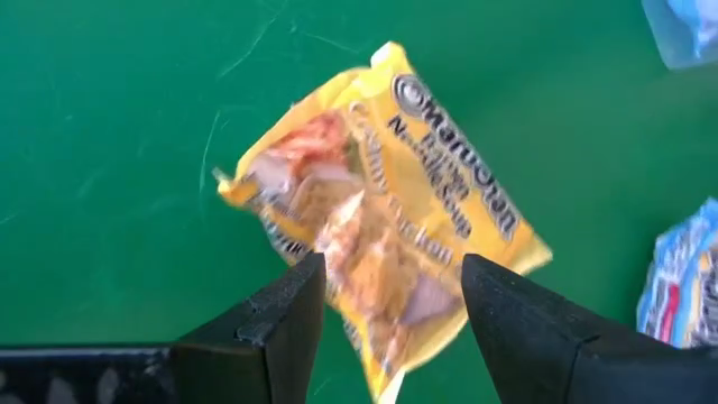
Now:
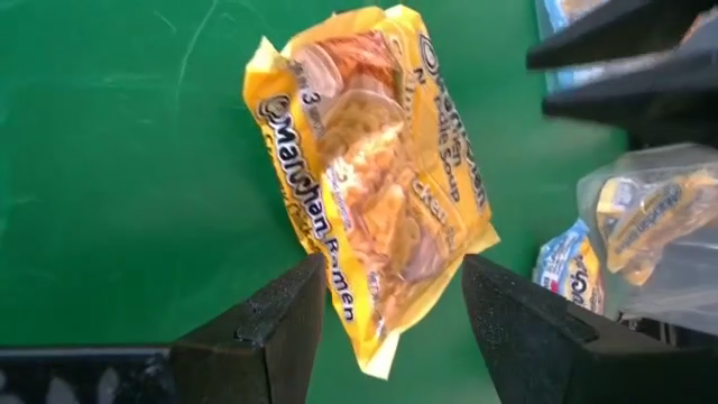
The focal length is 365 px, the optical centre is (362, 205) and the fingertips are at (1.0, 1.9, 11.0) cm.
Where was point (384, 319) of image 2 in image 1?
[387, 358]
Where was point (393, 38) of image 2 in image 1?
[354, 105]
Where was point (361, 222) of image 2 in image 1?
[348, 280]
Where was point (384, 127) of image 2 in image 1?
[349, 197]
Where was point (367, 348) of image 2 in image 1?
[376, 385]
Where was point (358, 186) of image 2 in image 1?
[338, 250]
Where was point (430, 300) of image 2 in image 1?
[444, 337]
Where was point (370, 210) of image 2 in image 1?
[353, 269]
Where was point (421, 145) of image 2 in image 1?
[407, 194]
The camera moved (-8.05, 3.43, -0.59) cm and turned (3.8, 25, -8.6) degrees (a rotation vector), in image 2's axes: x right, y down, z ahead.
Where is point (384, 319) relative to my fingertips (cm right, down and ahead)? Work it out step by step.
In image 1: (387, 358)
Lens distortion: small
With the camera's turn undone = (387, 358) rotated by (-3.8, -25, 8.6) degrees = (191, 392)
Shift in x = 191 - 384 = -193 px
Pixels from centre = 191 - 362 = -171 px
Depth = (focal length × move right - pixels from centre × move ahead) / shift = (365 × (-8.05) - (-171) × (-0.59)) / (-193) = (-2938.25 - 100.89) / (-193) = -3039.14 / (-193) = 15.7 cm
Right of the camera = (x - centre x) × depth / focal length = (384 - 362) × 15.7 / 365 = 0.9 cm
Down from the camera = (y - centre y) × depth / focal length = (319 - 205) × 15.7 / 365 = 4.9 cm
From the fingertips = (right, down, depth) - fingertips = (0.9, 4.9, 15.7) - (1.0, 1.9, 11.0) = (-0.1, 3.0, 4.7) cm
Would closing now pinch that exact spot? no
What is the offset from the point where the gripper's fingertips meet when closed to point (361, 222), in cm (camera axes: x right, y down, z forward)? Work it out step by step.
In image 1: (348, 280)
Lens distortion: small
With the camera's turn undone = (348, 280) rotated by (-3.8, -25, 8.6) degrees = (157, 301)
Shift in x = 157 - 361 = -204 px
Pixels from centre = 157 - 362 = -205 px
Depth = (focal length × move right - pixels from centre × move ahead) / shift = (365 × (-8.05) - (-205) × (-0.59)) / (-204) = (-2938.25 - 120.95) / (-204) = -3059.2 / (-204) = 15.0 cm
Right of the camera = (x - centre x) × depth / focal length = (361 - 362) × 15.0 / 365 = 0.0 cm
Down from the camera = (y - centre y) × depth / focal length = (222 - 205) × 15.0 / 365 = 0.7 cm
From the fingertips = (right, down, depth) - fingertips = (0.0, 0.7, 15.0) - (1.0, 1.9, 11.0) = (-1.0, -1.2, 4.0) cm
Would closing now pinch that exact spot? no
